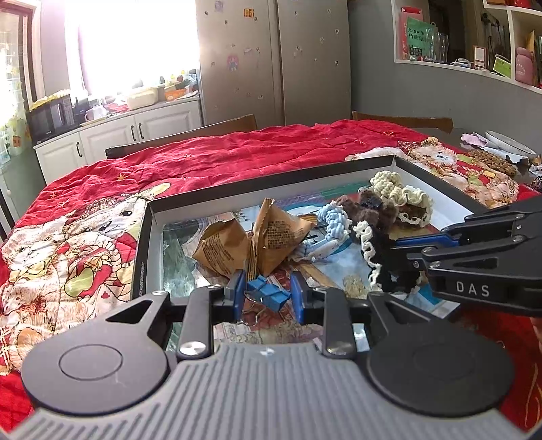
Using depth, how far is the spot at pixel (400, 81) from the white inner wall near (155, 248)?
138.9 cm

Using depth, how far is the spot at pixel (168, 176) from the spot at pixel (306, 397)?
40.5 cm

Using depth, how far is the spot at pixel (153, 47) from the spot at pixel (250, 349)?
227.0 cm

